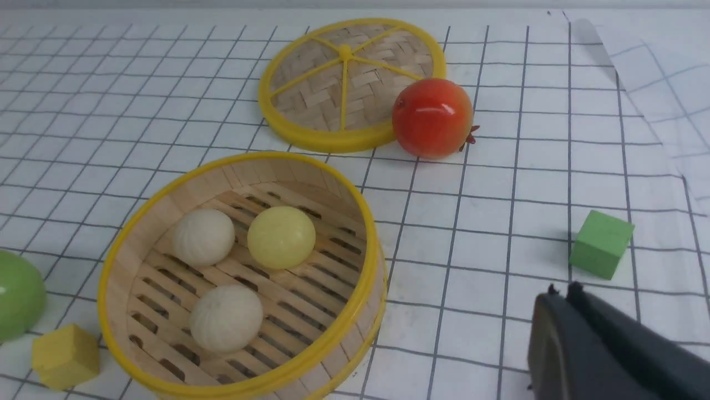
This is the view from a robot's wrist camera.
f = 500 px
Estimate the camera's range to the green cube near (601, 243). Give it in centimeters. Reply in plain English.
The range from the camera to the green cube near (601, 243) is 38.0 centimeters.
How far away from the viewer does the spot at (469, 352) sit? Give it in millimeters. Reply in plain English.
The spot at (469, 352) lies at roughly 379 millimeters from the camera.
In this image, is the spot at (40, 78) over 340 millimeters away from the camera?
yes
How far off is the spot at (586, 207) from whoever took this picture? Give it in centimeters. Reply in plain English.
From the lens, the spot at (586, 207) is about 44.3 centimeters away.
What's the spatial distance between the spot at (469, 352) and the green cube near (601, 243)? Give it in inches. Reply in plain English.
The distance from the spot at (469, 352) to the green cube near (601, 243) is 5.1 inches.
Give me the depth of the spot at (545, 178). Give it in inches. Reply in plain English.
The z-distance from the camera to the spot at (545, 178) is 18.5 inches.
